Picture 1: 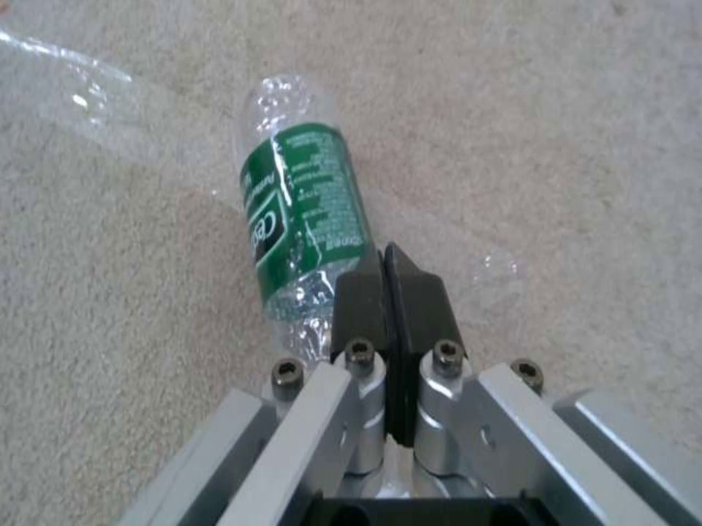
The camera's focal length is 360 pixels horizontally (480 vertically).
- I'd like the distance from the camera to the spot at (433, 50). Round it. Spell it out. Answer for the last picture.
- Twenty-eight centimetres
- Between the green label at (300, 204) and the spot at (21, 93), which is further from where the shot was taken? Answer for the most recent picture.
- The spot at (21, 93)
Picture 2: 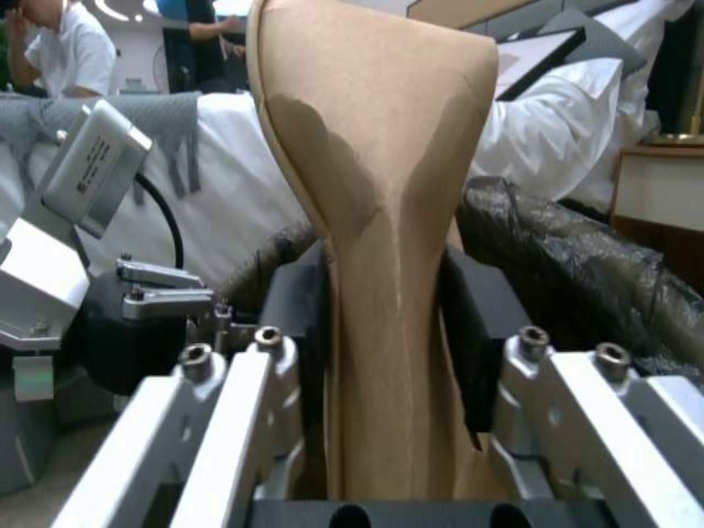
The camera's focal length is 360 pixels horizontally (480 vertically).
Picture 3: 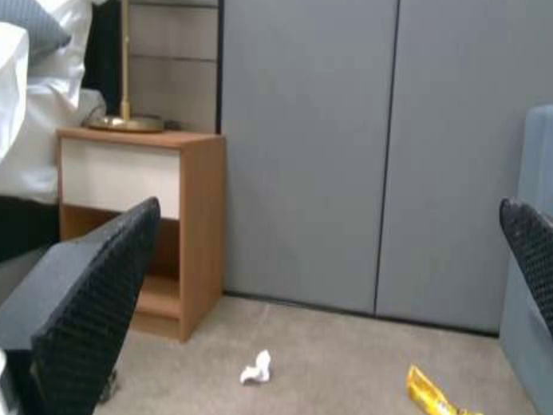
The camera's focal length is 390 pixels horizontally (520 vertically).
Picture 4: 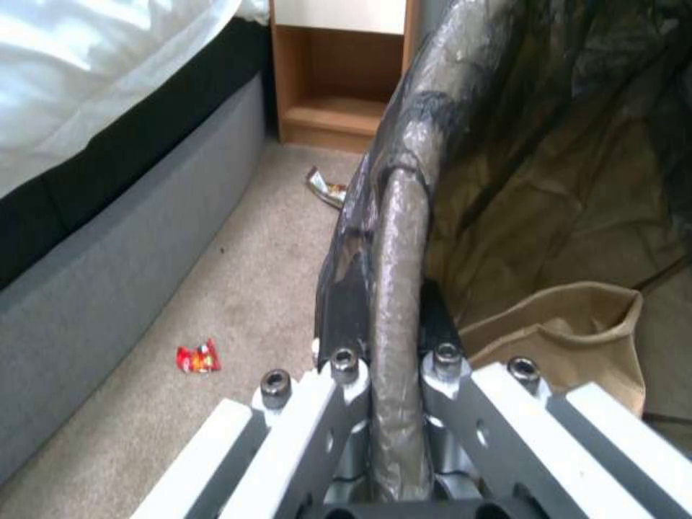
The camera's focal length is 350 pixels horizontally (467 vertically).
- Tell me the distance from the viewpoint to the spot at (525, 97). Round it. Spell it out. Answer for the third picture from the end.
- Ninety-nine centimetres
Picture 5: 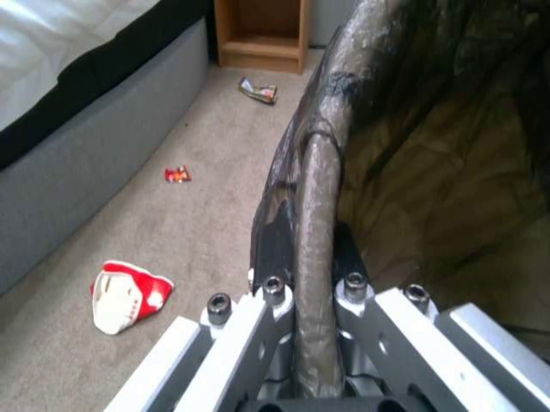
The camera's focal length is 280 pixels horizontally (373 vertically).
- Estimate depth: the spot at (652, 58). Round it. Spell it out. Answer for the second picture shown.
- One hundred fifteen centimetres
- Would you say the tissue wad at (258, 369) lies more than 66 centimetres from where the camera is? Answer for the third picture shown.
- Yes
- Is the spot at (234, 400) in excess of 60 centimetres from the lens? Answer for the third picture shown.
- Yes
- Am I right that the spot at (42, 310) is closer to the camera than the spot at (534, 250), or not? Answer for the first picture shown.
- Yes
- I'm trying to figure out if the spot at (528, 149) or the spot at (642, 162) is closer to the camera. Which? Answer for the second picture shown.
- The spot at (528, 149)
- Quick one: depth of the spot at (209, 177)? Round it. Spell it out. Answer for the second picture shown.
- Sixty-two centimetres
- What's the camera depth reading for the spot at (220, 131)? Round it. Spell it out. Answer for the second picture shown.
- Sixty-three centimetres
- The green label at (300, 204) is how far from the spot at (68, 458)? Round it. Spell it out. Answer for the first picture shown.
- Fifteen centimetres
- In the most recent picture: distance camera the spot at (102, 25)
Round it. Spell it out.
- Sixty-two centimetres
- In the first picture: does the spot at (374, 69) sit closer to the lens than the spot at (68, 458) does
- No
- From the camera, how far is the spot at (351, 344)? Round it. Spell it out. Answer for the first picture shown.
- Ten centimetres
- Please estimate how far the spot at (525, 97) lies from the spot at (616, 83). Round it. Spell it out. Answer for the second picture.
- Twenty-two centimetres
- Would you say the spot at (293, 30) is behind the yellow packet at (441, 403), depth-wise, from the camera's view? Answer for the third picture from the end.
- Yes
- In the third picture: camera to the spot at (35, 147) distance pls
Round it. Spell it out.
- One hundred seven centimetres
